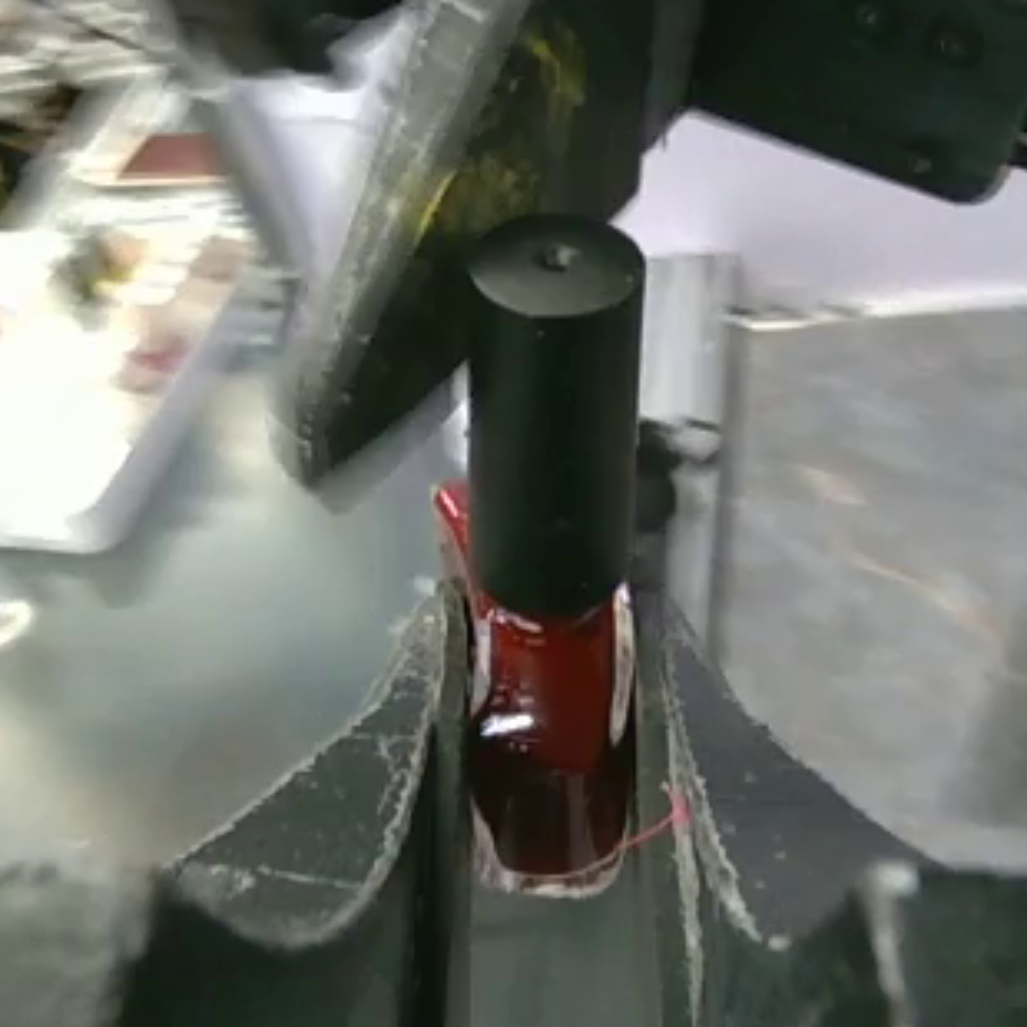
Operator: Ignoring left and right, is the black cap located at (561, 283) up or down from the small dark red polish bottle located at (538, 518) in the picture?
Robot: up
Operator: Is the width of the black cap located at (561, 283) too great for fingers that open to 2.9cm?
Robot: nope
